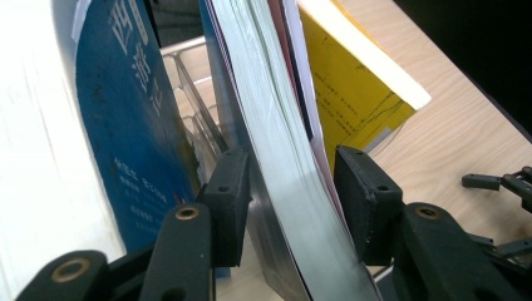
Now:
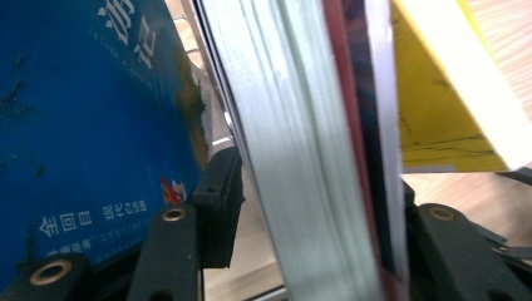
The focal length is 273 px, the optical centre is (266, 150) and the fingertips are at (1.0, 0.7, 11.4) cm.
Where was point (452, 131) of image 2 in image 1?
[376, 97]
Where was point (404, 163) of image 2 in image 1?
[362, 144]
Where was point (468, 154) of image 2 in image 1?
[392, 111]
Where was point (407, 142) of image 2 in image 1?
[356, 123]
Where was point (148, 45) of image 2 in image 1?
[157, 99]
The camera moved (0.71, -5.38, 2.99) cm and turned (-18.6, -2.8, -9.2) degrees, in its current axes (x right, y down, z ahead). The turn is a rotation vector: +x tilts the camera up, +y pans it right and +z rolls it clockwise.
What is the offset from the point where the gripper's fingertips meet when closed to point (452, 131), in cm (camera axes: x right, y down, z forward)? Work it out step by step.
In image 1: (376, 97)
Lens distortion: small
Corrected for the turn = (376, 97) rotated by (18.6, 2.8, 9.2) degrees = (422, 16)
Shift in y = 16 - 131 = -115 px
Pixels from centre = 16 - 150 = -134 px
Depth = (focal length * move down - pixels from centre * move ahead) / shift = (273 * (-5.38) - (-134) * 2.99) / (-115) = (-1468.74 - (-400.66)) / (-115) = -1068.08 / (-115) = 9.3 cm
Right of the camera = (x - centre x) * depth / focal length = (452 - 266) * 9.3 / 273 = 6.3 cm
Down from the camera = (y - centre y) * depth / focal length = (131 - 150) * 9.3 / 273 = -0.6 cm
Offset = (right, down, depth) - fingertips = (6.3, -0.6, 9.3) - (1.0, 0.7, 11.4) = (5.3, -1.3, -2.1) cm
Would closing now pinch that exact spot? no
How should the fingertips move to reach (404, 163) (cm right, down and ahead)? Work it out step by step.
In image 1: (362, 144)
Lens distortion: small
Corrected for the turn = (362, 144) rotated by (18.6, 2.8, 9.2) degrees = (390, 69)
Shift in y = 69 - 163 = -94 px
Pixels from centre = 69 - 150 = -81 px
Depth = (focal length * move down - pixels from centre * move ahead) / shift = (273 * (-5.38) - (-81) * 2.99) / (-94) = (-1468.74 - (-242.19)) / (-94) = -1226.55 / (-94) = 13.0 cm
Right of the camera = (x - centre x) * depth / focal length = (404 - 266) * 13.0 / 273 = 6.6 cm
Down from the camera = (y - centre y) * depth / focal length = (163 - 150) * 13.0 / 273 = 0.6 cm
Offset = (right, down, depth) - fingertips = (6.6, 0.6, 13.0) - (1.0, 0.7, 11.4) = (5.6, -0.1, 1.6) cm
Would closing now pinch that exact spot? no
